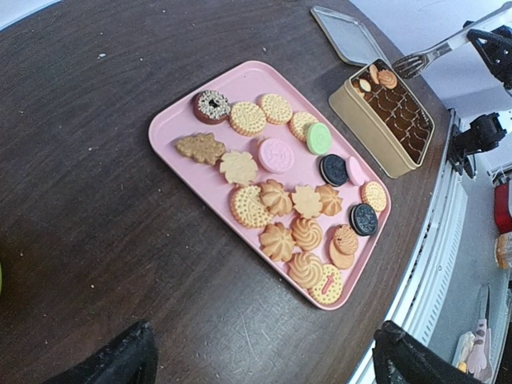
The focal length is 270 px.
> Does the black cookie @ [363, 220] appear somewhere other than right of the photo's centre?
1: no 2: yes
1
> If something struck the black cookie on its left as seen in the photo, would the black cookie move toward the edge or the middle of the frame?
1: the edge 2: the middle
1
